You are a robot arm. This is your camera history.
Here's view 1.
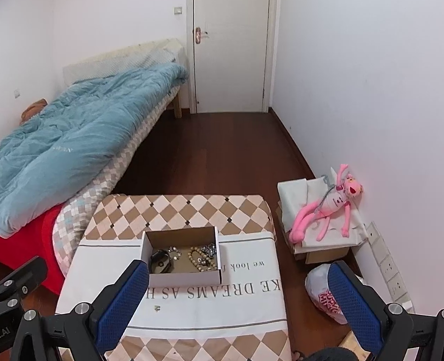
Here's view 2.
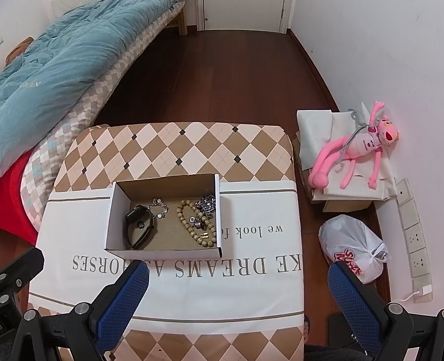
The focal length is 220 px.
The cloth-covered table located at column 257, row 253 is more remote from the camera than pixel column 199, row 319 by 55 mm.
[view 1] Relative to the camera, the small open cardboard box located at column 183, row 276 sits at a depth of 418 mm.
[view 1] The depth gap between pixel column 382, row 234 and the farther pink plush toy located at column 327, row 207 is 242 mm.
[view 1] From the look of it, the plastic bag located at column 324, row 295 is 677 mm from the camera.
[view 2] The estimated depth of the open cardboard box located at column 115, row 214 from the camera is 331 mm.
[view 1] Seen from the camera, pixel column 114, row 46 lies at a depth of 1898 mm.
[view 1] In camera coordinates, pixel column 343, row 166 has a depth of 915 mm.
